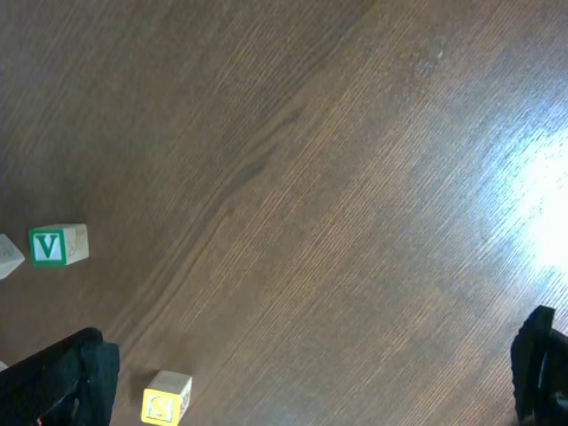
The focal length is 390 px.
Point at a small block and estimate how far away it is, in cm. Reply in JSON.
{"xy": [168, 391], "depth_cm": 31.4}
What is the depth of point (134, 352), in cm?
34.2
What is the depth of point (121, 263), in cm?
33.3
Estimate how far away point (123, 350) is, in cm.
34.2
